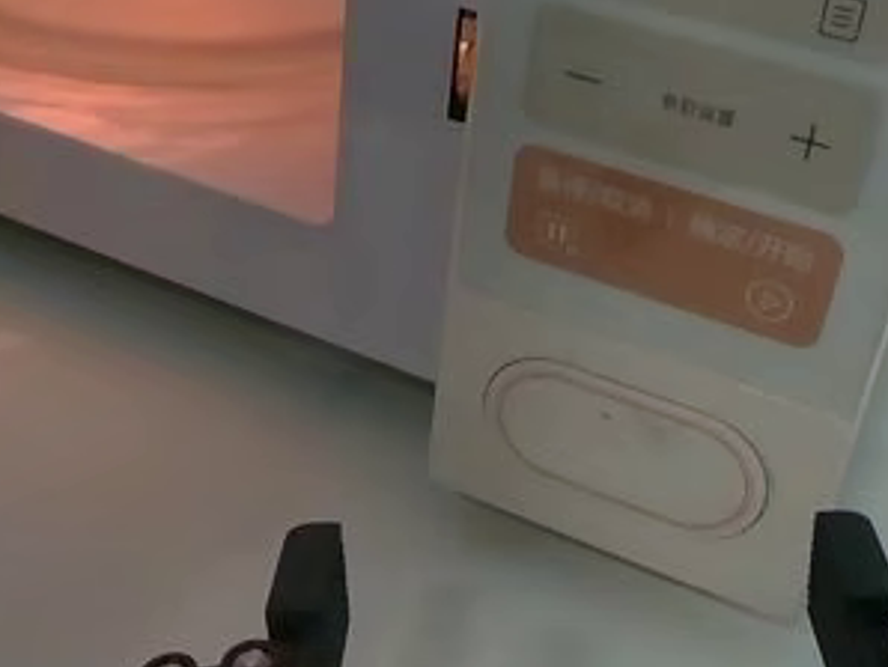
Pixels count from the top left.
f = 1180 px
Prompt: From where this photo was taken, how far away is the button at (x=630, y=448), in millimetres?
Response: That's 227 mm.

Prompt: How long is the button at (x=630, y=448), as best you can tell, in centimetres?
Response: 5.6 cm.

